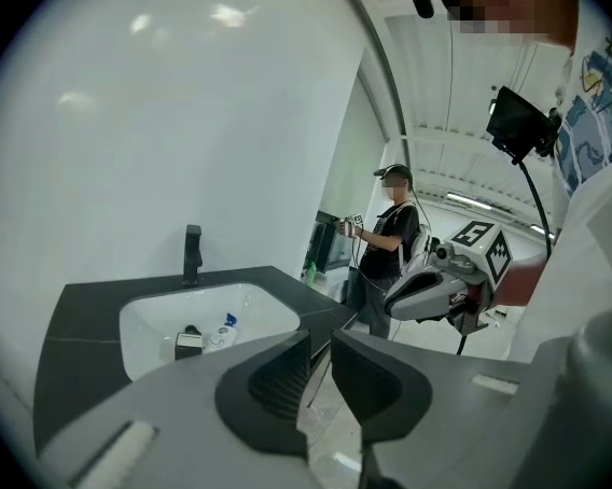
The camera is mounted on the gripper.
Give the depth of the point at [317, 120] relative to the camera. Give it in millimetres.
Roughly 726 millimetres.
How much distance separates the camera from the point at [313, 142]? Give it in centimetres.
76.5 centimetres from the camera.
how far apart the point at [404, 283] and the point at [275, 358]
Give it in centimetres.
The distance is about 20.5 centimetres.
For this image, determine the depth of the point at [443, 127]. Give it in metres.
Somewhere near 1.467 metres.
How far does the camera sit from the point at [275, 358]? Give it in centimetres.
Close to 7.0 centimetres.
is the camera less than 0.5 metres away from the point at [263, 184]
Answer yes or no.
no
